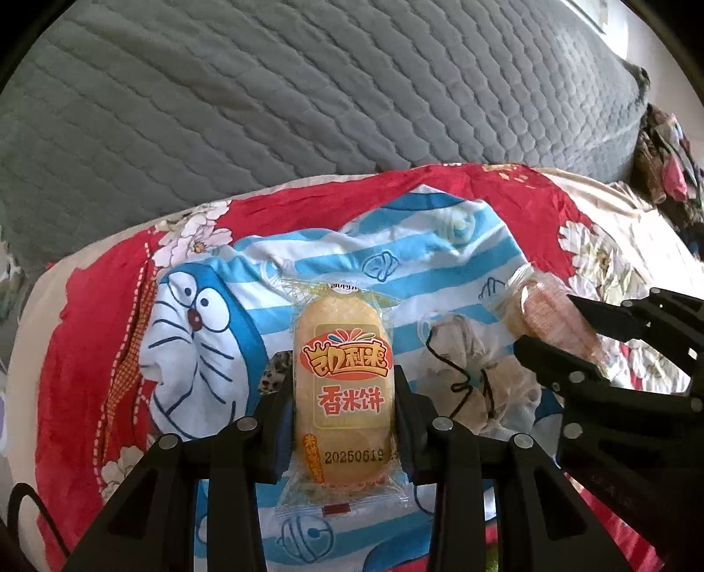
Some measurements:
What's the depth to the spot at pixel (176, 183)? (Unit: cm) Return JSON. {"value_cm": 32.3}
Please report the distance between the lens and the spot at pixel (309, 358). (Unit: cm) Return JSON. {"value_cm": 9.5}
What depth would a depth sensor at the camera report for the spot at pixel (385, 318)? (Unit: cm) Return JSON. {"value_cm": 11.3}
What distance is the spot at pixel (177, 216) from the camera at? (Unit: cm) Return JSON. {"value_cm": 29.9}
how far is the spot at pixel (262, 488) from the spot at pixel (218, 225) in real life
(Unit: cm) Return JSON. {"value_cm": 27.8}
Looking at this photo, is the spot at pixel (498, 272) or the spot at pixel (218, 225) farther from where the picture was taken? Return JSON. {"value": "spot at pixel (218, 225)"}
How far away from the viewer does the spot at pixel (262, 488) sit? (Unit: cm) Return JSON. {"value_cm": 14.5}
